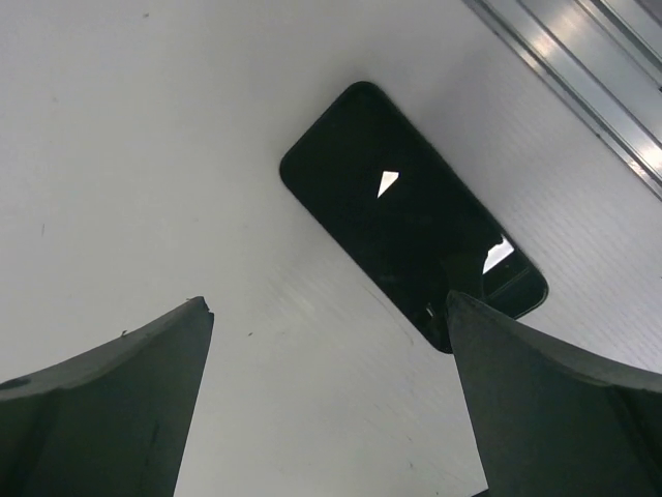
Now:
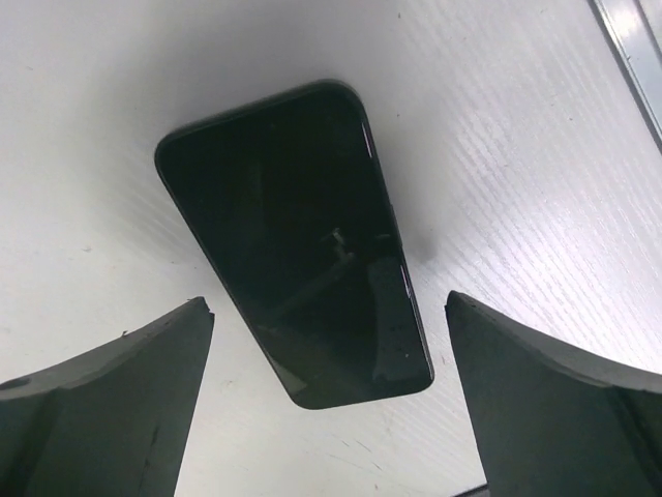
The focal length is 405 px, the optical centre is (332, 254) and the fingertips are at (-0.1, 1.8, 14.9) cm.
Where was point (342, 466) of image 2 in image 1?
[377, 434]
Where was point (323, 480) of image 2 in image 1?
[361, 451]
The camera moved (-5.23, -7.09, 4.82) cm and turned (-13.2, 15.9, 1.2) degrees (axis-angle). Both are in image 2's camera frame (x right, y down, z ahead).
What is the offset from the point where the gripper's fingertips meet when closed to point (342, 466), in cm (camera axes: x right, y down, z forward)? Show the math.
In image 1: (377, 434)
Lens distortion: small
With the camera's turn undone = (377, 434) rotated by (13.2, -15.9, -1.2) degrees = (267, 332)
Disparity in y = 332 - 466 = -134 px
Pixels from centre = 332 - 254 = 78 px
Depth = (focal length * move down - pixels from centre * move ahead) / disparity = (405 * (-7.09) - 78 * 4.82) / (-134) = (-2871.45 - 375.96) / (-134) = -3247.41 / (-134) = 24.2 cm
Right of the camera = (x - centre x) * depth / focal length = (342 - 332) * 24.2 / 405 = 0.6 cm
Down from the camera = (y - centre y) * depth / focal length = (466 - 254) * 24.2 / 405 = 12.7 cm
From the fingertips = (right, down, depth) - fingertips = (0.6, 12.7, 24.2) - (-0.1, 1.8, 14.9) = (0.7, 10.9, 9.3) cm
Is that point where the fingertips would close? no
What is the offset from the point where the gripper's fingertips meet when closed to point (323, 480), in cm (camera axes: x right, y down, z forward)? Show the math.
In image 1: (361, 451)
Lens distortion: small
With the camera's turn undone = (361, 451) rotated by (13.2, -15.9, -1.2) degrees = (252, 348)
Disparity in y = 348 - 480 = -132 px
Pixels from centre = 348 - 254 = 94 px
Depth = (focal length * move down - pixels from centre * move ahead) / disparity = (405 * (-7.09) - 94 * 4.82) / (-132) = (-2871.45 - 453.08) / (-132) = -3324.53 / (-132) = 25.2 cm
Right of the camera = (x - centre x) * depth / focal length = (323 - 332) * 25.2 / 405 = -0.6 cm
Down from the camera = (y - centre y) * depth / focal length = (480 - 254) * 25.2 / 405 = 14.1 cm
From the fingertips = (right, down, depth) - fingertips = (-0.6, 14.1, 25.2) - (-0.1, 1.8, 14.9) = (-0.5, 12.3, 10.3) cm
Is that point where the fingertips would close? no
